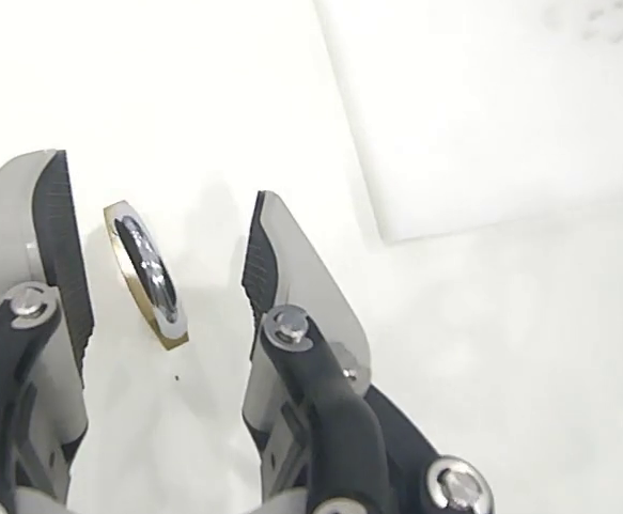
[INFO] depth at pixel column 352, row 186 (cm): 19.7
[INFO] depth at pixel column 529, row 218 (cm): 21.7
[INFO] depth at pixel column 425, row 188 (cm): 20.5
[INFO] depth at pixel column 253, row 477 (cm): 17.9
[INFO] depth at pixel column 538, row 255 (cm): 21.7
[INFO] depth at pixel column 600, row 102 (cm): 23.0
